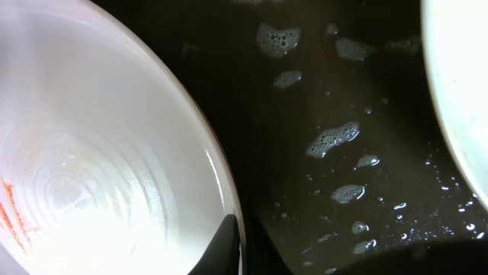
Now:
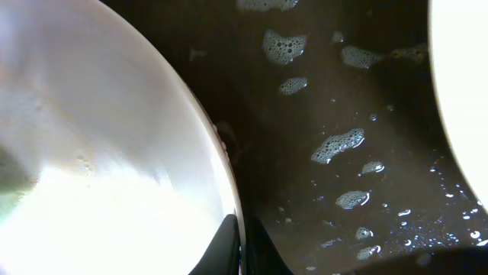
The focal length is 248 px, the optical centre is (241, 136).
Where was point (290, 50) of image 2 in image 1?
[283, 43]
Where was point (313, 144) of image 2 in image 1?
[308, 138]
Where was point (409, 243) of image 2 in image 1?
[404, 236]
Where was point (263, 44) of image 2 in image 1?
[256, 37]
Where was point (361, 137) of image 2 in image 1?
[356, 131]
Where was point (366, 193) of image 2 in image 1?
[361, 187]
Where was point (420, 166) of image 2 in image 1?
[415, 159]
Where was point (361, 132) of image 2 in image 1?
[356, 125]
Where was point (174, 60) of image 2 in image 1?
[167, 55]
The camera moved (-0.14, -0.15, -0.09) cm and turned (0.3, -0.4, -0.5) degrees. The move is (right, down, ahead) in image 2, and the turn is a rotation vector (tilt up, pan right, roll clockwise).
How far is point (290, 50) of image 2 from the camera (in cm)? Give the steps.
In image 1: (283, 43)
Lens distortion: small
Without the rotation = (283, 43) rotated by (-0.3, 0.4, 0.5) degrees = (286, 45)
Shift in y = 45 - 50 = -5 px, too small to triangulate
Depth by eye ≈ 8.2 cm
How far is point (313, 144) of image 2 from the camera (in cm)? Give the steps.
In image 1: (308, 138)
Lens distortion: small
Without the rotation = (308, 138) rotated by (-0.3, 0.4, 0.5) degrees = (310, 140)
Shift in y = 140 - 144 = -4 px, too small to triangulate
Depth by eye ≈ 8.7 cm
